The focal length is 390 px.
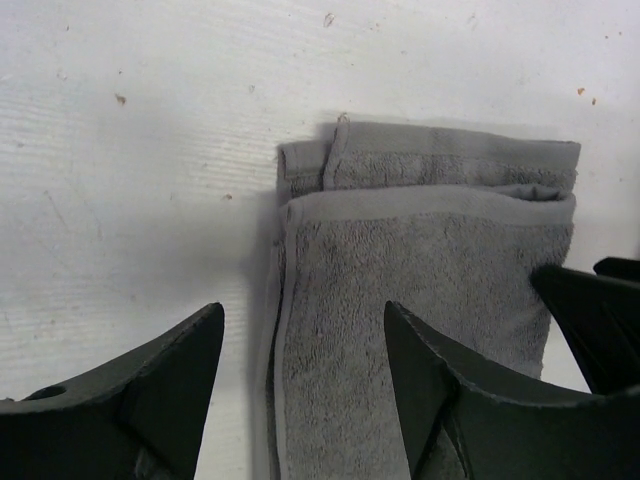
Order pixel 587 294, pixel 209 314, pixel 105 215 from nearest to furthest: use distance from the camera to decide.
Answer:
pixel 209 314 < pixel 105 215 < pixel 587 294

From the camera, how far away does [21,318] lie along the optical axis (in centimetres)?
15.4

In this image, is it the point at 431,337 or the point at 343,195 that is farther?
the point at 343,195

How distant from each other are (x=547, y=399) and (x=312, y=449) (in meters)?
0.175

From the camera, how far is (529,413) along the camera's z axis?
1.90 inches

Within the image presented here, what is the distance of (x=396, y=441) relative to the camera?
22.2 centimetres

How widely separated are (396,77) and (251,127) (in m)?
0.080

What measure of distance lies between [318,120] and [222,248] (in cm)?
7.6

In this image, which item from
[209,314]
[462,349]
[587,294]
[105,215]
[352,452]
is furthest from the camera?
[352,452]

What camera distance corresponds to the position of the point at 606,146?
271 millimetres

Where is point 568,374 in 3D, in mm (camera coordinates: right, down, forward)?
(193, 104, 307)

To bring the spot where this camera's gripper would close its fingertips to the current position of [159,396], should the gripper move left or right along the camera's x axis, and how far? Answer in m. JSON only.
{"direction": "left", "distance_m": 0.030}

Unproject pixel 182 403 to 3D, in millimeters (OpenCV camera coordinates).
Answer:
(-38, 42, 102)

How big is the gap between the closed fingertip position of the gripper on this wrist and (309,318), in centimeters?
4.0

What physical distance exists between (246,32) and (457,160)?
0.119m

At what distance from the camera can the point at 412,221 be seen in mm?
189

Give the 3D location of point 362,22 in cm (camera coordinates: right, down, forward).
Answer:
(1.7, -10.6, 18.5)

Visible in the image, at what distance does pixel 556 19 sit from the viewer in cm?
23.1

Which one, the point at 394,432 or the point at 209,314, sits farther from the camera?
the point at 394,432

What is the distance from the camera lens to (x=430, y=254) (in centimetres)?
19.6

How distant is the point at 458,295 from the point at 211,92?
0.156 metres

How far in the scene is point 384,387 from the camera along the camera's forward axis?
21.6 centimetres

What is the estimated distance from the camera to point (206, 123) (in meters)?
0.167

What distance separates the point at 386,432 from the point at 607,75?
27.0 cm

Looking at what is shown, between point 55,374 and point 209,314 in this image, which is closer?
point 209,314

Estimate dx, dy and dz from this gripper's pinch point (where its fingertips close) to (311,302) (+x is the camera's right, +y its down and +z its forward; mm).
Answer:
(1, 3, 36)

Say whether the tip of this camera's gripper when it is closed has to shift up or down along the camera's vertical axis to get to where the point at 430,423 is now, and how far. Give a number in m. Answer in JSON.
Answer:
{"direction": "down", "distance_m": 0.018}
